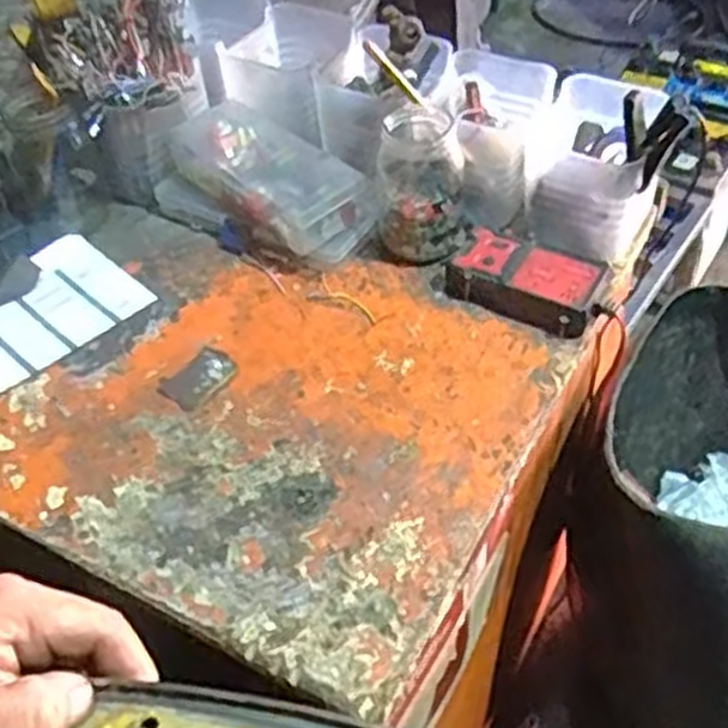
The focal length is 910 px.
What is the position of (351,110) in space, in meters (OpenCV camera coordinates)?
(-0.010, -0.200, 0.707)

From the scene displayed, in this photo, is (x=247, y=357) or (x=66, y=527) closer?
(x=66, y=527)

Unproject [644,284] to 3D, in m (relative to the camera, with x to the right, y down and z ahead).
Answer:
(0.323, -0.091, 1.025)

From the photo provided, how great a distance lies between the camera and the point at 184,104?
710mm

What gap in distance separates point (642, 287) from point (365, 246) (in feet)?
1.48

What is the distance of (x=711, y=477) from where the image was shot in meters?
0.78

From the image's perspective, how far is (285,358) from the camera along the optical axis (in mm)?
627

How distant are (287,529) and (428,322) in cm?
18.2

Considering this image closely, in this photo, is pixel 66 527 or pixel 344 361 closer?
pixel 66 527

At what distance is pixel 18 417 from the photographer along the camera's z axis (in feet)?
1.96

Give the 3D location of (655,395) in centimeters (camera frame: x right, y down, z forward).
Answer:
(27.3, 3.0, 84.3)

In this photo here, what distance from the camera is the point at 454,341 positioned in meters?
0.62

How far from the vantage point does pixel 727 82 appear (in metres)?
1.32

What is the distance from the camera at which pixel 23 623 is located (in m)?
0.39

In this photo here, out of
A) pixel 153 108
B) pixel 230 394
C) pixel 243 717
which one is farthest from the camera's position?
pixel 153 108

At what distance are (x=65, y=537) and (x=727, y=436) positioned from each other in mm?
633

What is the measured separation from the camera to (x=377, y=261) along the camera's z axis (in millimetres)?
680

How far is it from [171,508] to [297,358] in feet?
0.44

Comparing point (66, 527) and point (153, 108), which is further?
point (153, 108)

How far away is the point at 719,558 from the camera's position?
599 millimetres

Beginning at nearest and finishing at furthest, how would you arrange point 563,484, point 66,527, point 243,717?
point 243,717 → point 66,527 → point 563,484

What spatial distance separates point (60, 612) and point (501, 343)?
1.090 ft

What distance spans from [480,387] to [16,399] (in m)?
0.30
